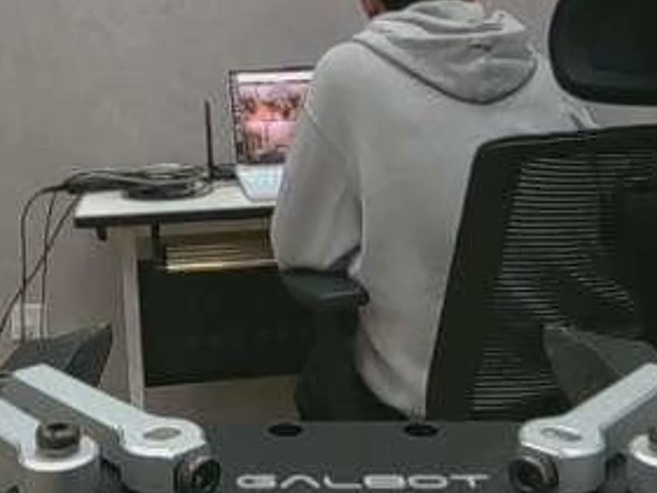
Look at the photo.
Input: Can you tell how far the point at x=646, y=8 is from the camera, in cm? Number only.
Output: 96
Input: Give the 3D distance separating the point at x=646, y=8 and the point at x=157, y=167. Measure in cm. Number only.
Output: 142
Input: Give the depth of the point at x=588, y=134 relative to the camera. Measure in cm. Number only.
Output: 96
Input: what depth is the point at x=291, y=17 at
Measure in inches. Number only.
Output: 88
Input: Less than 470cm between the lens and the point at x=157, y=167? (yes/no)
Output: yes
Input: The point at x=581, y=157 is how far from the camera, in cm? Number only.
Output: 99
